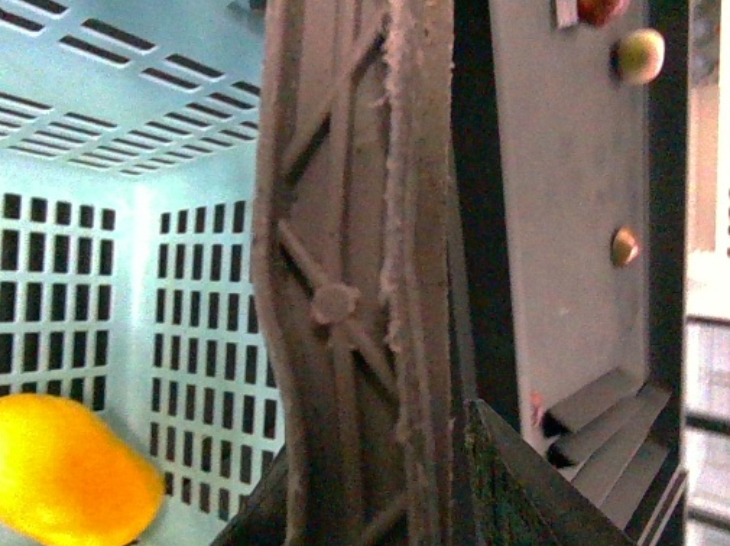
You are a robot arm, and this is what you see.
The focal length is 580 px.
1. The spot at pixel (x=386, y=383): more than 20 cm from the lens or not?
No
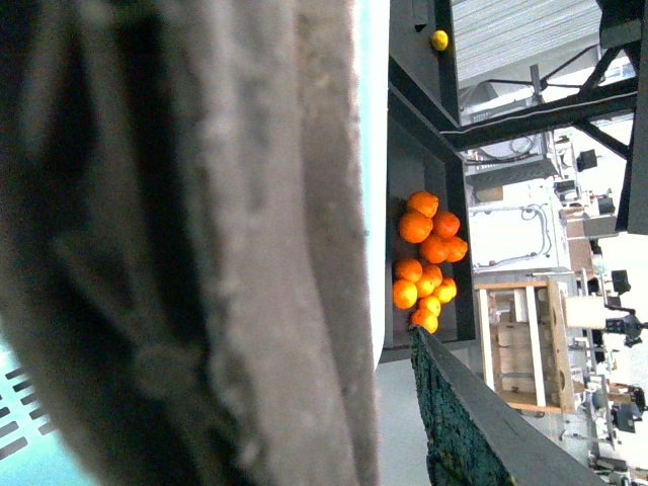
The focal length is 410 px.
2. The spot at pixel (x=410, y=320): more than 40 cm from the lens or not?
Yes
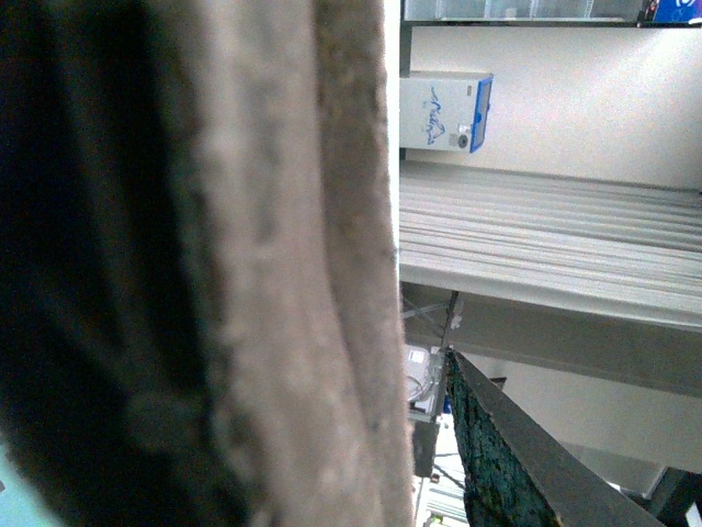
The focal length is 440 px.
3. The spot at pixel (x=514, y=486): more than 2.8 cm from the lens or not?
Yes
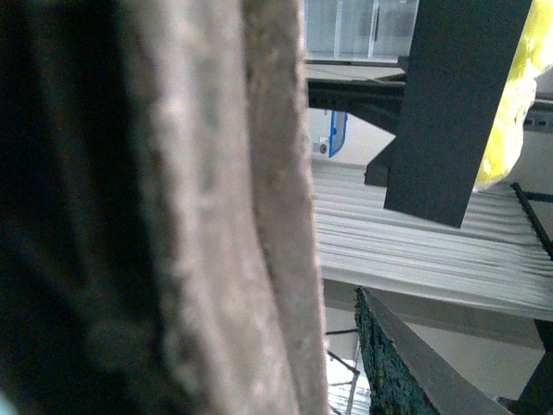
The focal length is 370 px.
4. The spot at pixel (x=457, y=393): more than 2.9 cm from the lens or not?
Yes
